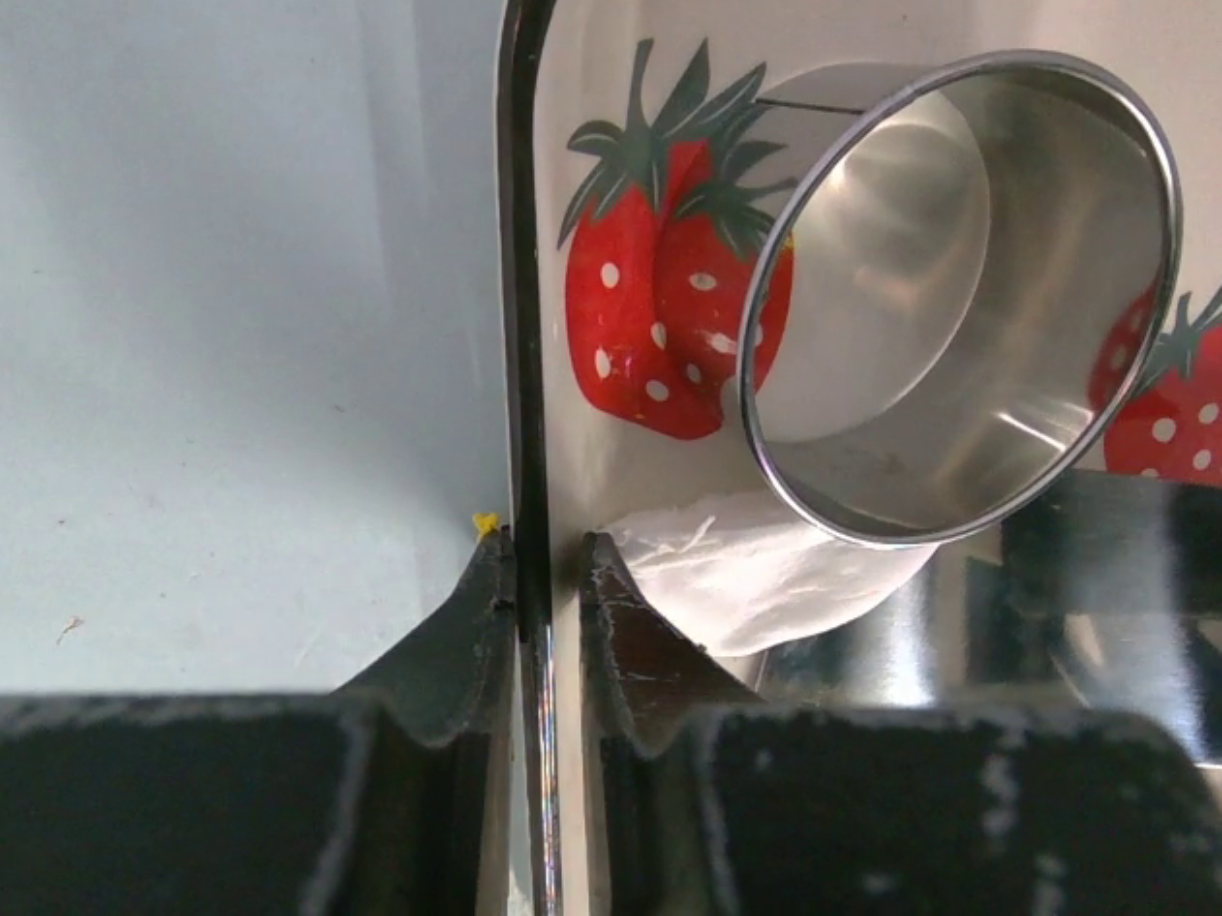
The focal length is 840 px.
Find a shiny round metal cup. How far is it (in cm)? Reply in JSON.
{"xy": [977, 227], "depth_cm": 14.5}
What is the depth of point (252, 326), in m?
0.126
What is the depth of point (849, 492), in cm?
14.5
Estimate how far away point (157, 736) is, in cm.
3.4
